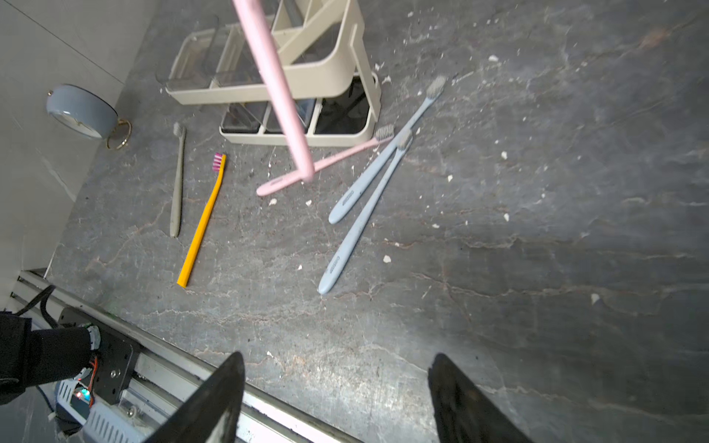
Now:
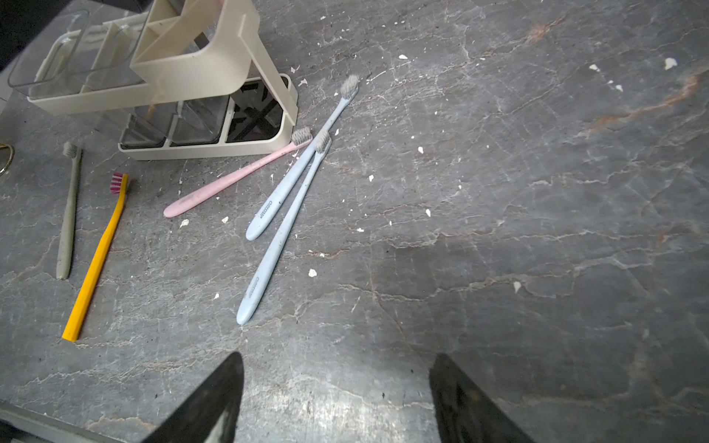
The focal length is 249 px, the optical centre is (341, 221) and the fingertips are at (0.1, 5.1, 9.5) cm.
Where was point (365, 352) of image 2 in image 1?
[433, 334]
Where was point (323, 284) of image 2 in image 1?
[396, 270]
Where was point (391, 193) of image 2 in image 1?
[470, 195]
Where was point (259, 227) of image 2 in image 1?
[340, 213]
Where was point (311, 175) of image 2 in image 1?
[391, 171]
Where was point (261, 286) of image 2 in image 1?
[340, 264]
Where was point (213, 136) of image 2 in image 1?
[303, 127]
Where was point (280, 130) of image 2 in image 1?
[366, 127]
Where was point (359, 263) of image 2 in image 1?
[432, 255]
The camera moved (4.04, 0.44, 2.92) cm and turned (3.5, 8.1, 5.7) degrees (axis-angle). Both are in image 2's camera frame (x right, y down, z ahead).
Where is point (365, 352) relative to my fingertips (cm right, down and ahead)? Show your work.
In image 1: (433, 334)
Lens distortion: small
Corrected for the turn = (433, 334) rotated by (-3.5, -8.1, -5.7) degrees = (408, 339)
Parallax in x = 408 - 365 = 43 px
Pixels from centre = 408 - 341 = 67 px
Depth = (focal length * move right - pixels from centre * move ahead) / parallax = (249 * 4.04 - 67 * 2.92) / 43 = (1005.96 - 195.64) / 43 = 810.32 / 43 = 18.8 cm
Right of the camera ≈ 1.8 cm
Down from the camera ≈ 9.3 cm
From the fingertips = (right, down, depth) - fingertips = (1.8, 9.3, 18.8) - (0.1, 5.1, 9.5) = (1.7, 4.2, 9.3) cm
If I closed now, would that point be between the fingertips? no
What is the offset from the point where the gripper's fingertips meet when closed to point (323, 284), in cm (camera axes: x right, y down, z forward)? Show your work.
In image 1: (396, 270)
Lens distortion: small
Corrected for the turn = (396, 270) rotated by (-3.5, -8.1, -5.7) degrees = (366, 281)
Parallax in x = 366 - 323 = 43 px
Pixels from centre = 366 - 341 = 25 px
Depth = (focal length * move right - pixels from centre * move ahead) / parallax = (249 * 4.04 - 25 * 2.92) / 43 = (1005.96 - 73) / 43 = 932.96 / 43 = 21.7 cm
Right of the camera ≈ -1.6 cm
Down from the camera ≈ 5.1 cm
From the fingertips = (right, down, depth) - fingertips = (-1.6, 5.1, 21.7) - (0.1, 5.1, 9.5) = (-1.7, 0.0, 12.2) cm
If I closed now, would that point be between the fingertips? no
